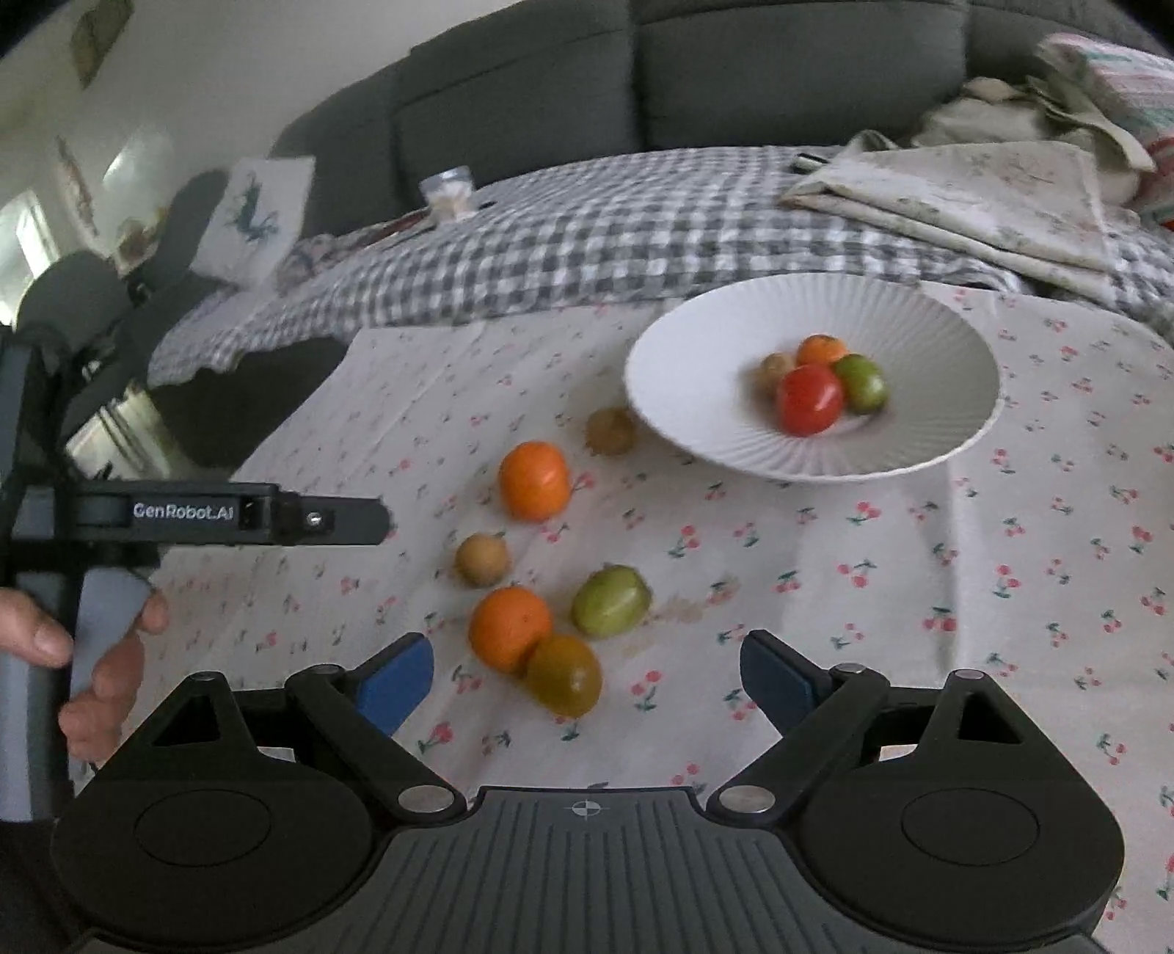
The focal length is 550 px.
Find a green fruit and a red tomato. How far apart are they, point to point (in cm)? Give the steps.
Green fruit: at (613, 601), depth: about 22.0 cm
Red tomato: at (808, 398), depth: about 26.3 cm
Gap across the image: about 14.0 cm
Depth gap = 26.3 - 22.0 = 4.3 cm
Total distance = sqrt(gap across the image^2 + depth gap^2) = sqrt(14.0^2 + 4.3^2) = 14.6 cm
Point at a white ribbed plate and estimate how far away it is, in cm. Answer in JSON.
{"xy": [687, 376], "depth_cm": 31.4}
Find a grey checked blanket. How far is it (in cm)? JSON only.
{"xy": [679, 223], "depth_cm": 44.5}
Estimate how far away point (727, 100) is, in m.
0.687
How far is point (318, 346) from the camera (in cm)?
65.9
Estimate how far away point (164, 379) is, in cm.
99.1
